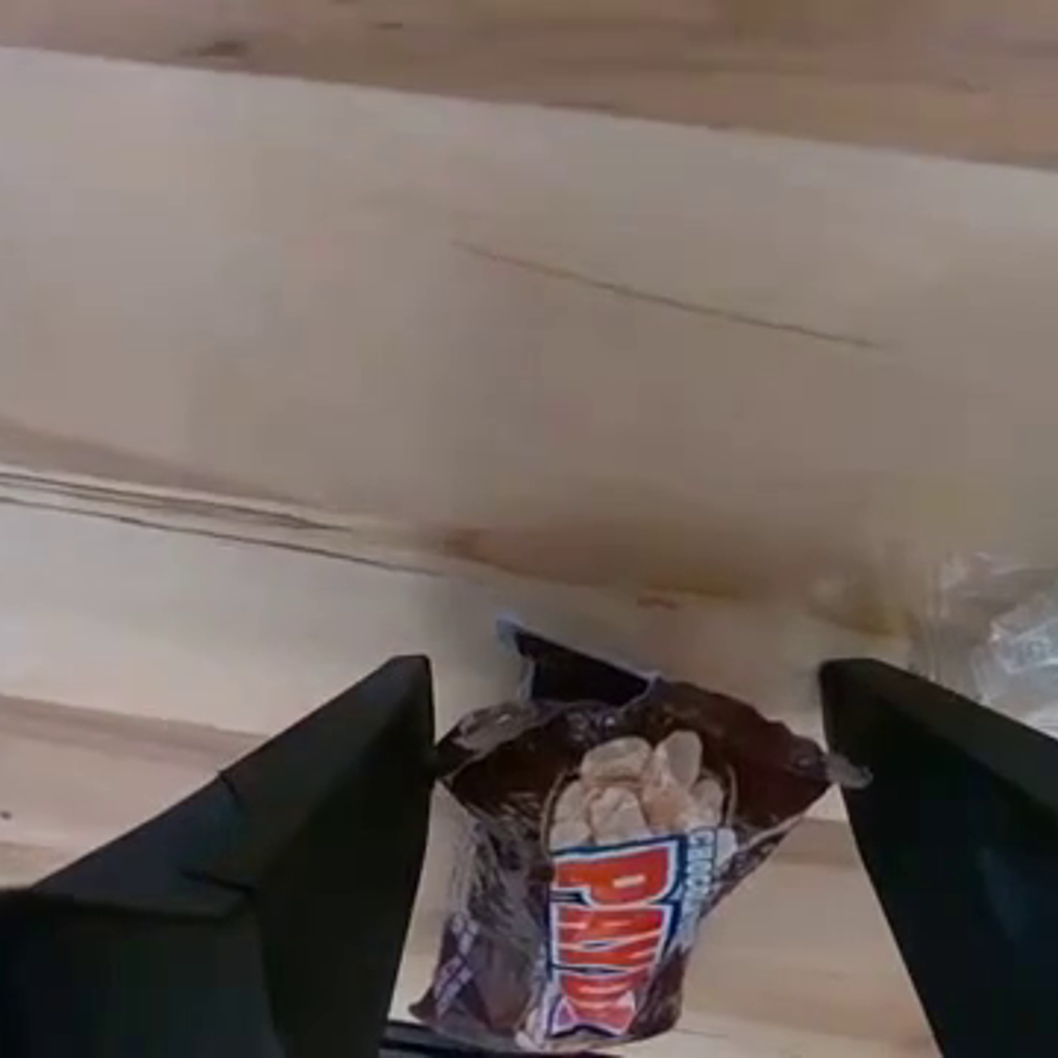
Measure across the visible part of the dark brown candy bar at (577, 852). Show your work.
Physical size: about 3.3 cm
Edges: (439, 746), (695, 943)
Size in pixels = sqrt((695 - 439)^2 + (943 - 746)^2) = 323 px
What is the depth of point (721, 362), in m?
0.087
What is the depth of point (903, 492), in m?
0.094
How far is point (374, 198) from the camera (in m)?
0.080
